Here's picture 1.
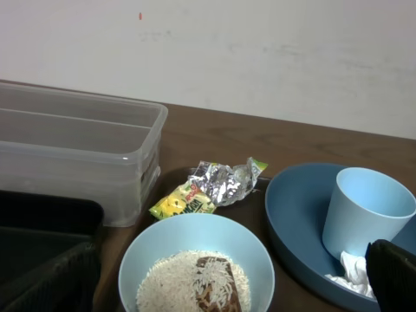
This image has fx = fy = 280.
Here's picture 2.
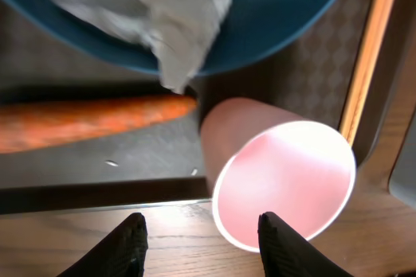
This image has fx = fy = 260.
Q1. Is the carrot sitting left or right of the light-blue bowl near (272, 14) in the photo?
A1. left

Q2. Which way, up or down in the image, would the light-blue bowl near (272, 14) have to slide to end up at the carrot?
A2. down

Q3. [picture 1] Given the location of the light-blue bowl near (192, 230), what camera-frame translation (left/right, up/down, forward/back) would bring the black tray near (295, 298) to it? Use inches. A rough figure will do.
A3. left by 4 / up by 2 / forward by 1

